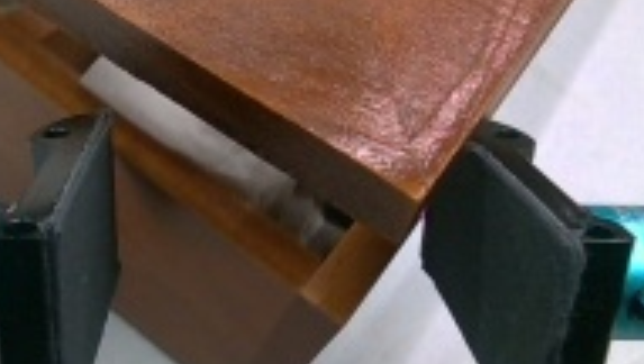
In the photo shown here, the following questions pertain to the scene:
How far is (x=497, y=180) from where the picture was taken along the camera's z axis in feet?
0.278

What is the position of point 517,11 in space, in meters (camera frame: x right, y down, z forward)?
(0.024, -0.022, 0.096)

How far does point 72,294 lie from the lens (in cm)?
7.4

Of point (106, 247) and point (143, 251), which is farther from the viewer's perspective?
point (143, 251)

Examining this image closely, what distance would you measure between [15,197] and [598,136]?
15.6cm

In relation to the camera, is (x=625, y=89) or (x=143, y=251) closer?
(x=143, y=251)

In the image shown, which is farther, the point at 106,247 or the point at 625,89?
the point at 625,89

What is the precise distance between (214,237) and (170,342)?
0.138ft

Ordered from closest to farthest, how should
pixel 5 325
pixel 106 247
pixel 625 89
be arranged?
pixel 5 325
pixel 106 247
pixel 625 89

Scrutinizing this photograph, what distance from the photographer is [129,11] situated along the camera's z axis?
3.08 inches

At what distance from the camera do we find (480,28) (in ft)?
0.305

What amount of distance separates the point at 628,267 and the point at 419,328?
0.276ft

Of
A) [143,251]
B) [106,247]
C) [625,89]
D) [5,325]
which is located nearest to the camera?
[5,325]

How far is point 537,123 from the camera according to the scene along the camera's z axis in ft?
0.680

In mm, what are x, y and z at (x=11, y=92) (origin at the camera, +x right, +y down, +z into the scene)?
(-44, -13, 99)

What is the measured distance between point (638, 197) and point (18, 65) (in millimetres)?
165

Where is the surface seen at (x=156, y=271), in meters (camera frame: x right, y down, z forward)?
(-0.027, 0.015, 0.117)

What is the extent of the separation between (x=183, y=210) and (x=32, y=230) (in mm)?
35

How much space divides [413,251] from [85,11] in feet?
0.353

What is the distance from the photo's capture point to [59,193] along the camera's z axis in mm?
72

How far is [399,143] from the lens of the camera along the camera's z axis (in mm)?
79

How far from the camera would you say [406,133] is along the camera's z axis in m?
0.081

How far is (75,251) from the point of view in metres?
0.074
